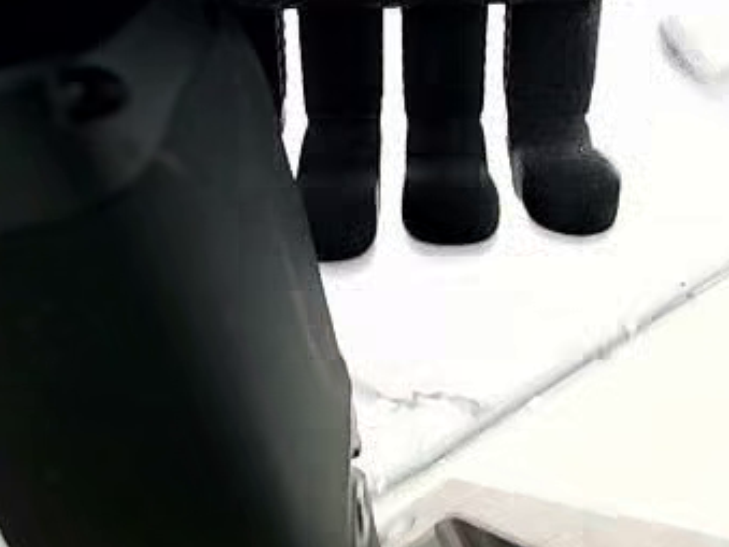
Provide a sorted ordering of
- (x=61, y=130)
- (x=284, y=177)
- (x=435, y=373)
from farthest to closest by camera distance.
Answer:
(x=435, y=373)
(x=284, y=177)
(x=61, y=130)

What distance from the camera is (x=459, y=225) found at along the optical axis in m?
0.144

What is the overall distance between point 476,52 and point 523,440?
34.5cm

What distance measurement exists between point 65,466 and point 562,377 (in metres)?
0.448

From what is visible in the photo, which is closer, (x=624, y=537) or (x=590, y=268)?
(x=624, y=537)

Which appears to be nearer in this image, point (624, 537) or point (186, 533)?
point (186, 533)

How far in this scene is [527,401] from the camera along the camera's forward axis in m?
0.461

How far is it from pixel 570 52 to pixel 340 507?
8.5 cm

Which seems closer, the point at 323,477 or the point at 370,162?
the point at 323,477

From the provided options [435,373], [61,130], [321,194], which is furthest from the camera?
[435,373]

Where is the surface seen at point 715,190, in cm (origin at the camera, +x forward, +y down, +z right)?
(52.5, -6.9, 29.2)

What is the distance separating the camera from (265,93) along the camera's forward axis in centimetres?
6.8

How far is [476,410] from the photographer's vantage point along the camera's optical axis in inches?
17.91

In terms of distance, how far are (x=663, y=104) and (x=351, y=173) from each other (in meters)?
0.510

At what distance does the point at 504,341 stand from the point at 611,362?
0.080 meters

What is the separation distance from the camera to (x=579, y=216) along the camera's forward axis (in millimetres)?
120

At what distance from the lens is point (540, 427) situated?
0.425 meters

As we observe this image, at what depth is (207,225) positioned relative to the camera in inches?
2.03

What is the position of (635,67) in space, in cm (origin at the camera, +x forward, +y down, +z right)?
(54.7, -18.1, 24.0)

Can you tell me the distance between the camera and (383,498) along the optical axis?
431 mm

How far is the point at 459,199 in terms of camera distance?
0.463 feet

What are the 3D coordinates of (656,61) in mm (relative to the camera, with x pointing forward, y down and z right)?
(549, -187, 260)

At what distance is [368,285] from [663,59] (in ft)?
1.114
